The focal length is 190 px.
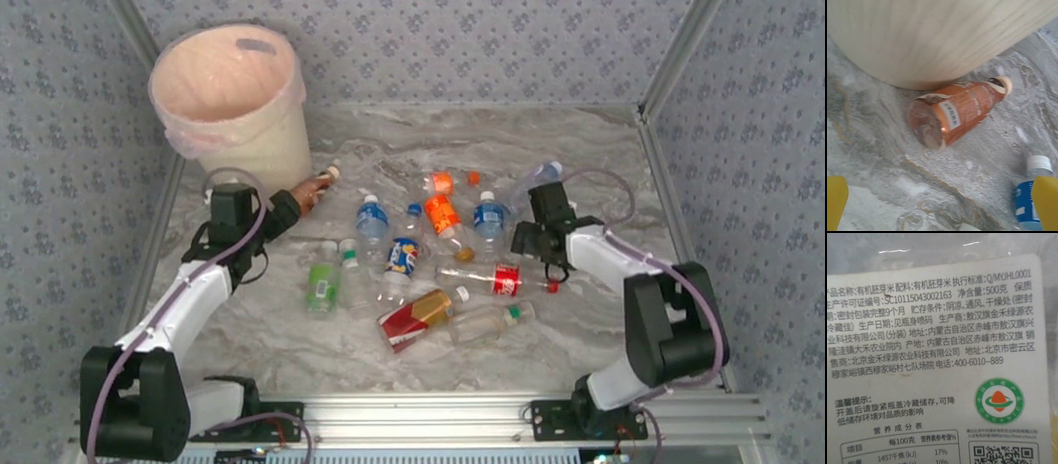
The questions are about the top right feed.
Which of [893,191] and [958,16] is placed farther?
[893,191]

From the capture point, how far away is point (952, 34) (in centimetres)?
12.8

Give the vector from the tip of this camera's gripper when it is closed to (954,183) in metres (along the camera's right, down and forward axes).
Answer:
(0.016, 0.047, 0.137)

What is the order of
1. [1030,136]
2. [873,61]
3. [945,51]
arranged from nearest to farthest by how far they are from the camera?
[945,51]
[873,61]
[1030,136]

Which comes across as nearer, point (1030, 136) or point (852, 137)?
point (852, 137)

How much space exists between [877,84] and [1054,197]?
0.197 meters

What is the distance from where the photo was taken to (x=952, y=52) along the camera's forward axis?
15.0 cm

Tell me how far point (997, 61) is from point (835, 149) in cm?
27.7

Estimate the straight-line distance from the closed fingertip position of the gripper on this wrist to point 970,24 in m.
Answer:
0.097

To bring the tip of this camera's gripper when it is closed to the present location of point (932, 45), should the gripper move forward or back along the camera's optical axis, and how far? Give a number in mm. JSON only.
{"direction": "forward", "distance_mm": 49}

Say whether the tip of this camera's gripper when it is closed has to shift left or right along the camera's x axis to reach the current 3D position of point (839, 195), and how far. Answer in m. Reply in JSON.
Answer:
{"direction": "left", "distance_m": 0.046}

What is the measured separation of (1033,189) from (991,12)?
0.098m

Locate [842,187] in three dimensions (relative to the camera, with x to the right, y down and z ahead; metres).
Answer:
(-0.048, 0.035, 0.088)

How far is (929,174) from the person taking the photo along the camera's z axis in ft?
0.715

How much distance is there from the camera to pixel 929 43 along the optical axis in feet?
0.456

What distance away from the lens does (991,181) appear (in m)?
0.255

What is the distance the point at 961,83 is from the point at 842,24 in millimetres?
131

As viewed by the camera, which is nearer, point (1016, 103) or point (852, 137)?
point (852, 137)

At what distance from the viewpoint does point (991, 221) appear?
23.9 centimetres

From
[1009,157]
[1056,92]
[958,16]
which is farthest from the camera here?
[1056,92]

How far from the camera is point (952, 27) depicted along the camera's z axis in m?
0.121

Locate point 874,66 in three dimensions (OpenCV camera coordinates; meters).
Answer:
(-0.070, -0.051, 0.191)

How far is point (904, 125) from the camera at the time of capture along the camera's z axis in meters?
0.220

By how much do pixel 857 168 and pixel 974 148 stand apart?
14.7 cm

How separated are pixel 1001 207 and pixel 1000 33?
0.219m

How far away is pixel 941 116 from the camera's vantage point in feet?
0.571

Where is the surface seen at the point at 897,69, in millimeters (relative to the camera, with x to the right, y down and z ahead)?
(-44, -45, 184)
